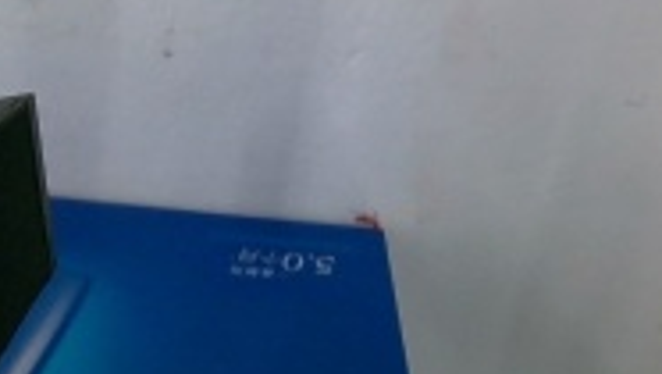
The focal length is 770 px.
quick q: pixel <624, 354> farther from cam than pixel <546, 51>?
yes
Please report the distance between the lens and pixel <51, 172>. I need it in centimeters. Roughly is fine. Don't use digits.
twenty-seven centimetres
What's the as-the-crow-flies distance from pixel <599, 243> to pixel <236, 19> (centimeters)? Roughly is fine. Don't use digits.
sixteen centimetres
